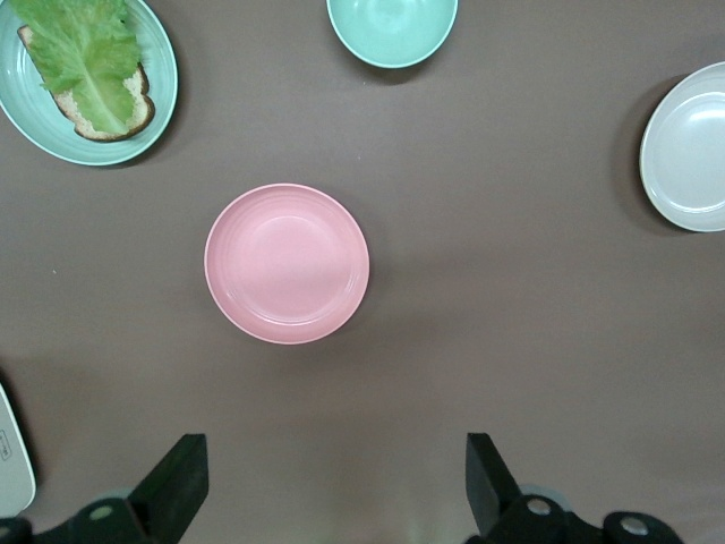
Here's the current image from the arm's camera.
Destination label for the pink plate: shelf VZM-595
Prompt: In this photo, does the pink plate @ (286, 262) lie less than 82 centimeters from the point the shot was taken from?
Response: Yes

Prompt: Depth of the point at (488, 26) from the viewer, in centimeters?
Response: Approx. 50.1 centimeters

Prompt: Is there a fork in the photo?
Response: No, there isn't one.

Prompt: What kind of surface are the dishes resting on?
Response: They are resting on a smooth, plain grey-brown surface.

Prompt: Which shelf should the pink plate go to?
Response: Shelf VZM-595

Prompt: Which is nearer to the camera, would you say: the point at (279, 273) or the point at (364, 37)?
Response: The point at (364, 37)

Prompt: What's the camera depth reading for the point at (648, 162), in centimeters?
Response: Approx. 52.6 centimeters

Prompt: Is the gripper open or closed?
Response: It is open.

